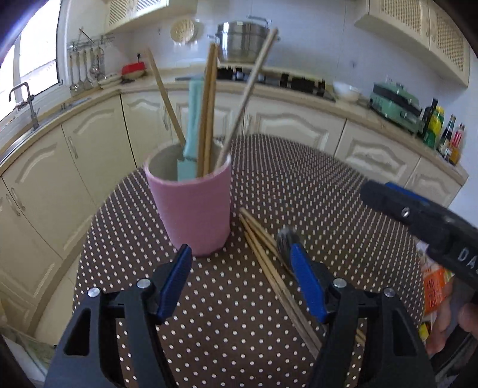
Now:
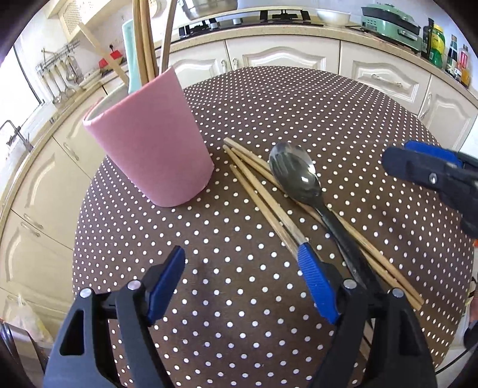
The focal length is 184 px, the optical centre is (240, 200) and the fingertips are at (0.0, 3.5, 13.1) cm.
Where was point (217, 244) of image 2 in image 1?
[228, 292]
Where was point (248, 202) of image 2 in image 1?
[254, 265]
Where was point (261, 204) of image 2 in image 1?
[264, 267]
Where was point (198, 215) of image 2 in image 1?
[216, 267]
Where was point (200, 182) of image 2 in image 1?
[221, 243]
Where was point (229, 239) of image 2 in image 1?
[238, 289]
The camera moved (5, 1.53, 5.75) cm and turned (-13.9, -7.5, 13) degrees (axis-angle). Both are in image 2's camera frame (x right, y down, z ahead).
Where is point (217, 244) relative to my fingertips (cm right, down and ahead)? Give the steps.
Same point in image 1: (228, 292)
Lens distortion: small
Without the rotation = (228, 292) rotated by (13.9, 7.5, -13) degrees = (267, 240)
Shift in x = 267 − 217 = 50 px
Pixels from centre = 267 − 240 = 27 px
Depth = (focal length × move right − pixels from centre × move ahead) ÷ shift = (184 × 5 − 27 × 5.75) ÷ 50 = (920 − 155.25) ÷ 50 = 764.75 ÷ 50 = 15.3 cm
Right of the camera ≈ -2.0 cm
Down from the camera ≈ 3.8 cm
From the fingertips = (right, down, depth) − fingertips = (-2.0, 3.8, 15.3) − (0.0, 3.5, 13.1) = (-2.0, 0.3, 2.2) cm
If I closed now, would that point be between the fingertips? no
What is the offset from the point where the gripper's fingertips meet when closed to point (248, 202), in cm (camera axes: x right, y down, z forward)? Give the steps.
Same point in image 1: (254, 265)
Lens distortion: small
Without the rotation = (254, 265) rotated by (13.9, 7.5, -13) degrees = (286, 212)
Shift in x = 286 − 248 = 38 px
Pixels from centre = 286 − 240 = 46 px
Depth = (focal length × move right − pixels from centre × move ahead) ÷ shift = (184 × 5 − 46 × 5.75) ÷ 38 = (920 − 264.5) ÷ 38 = 655.5 ÷ 38 = 17.2 cm
Right of the camera = (x − centre x) × depth ÷ focal length = (248 − 240) × 17.2 ÷ 184 = 0.7 cm
Down from the camera = (y − centre y) × depth ÷ focal length = (202 − 200) × 17.2 ÷ 184 = 0.2 cm
From the fingertips = (right, down, depth) − fingertips = (0.7, 0.2, 17.2) − (0.0, 3.5, 13.1) = (0.7, -3.3, 4.1) cm
If I closed now, would that point be between the fingertips? no
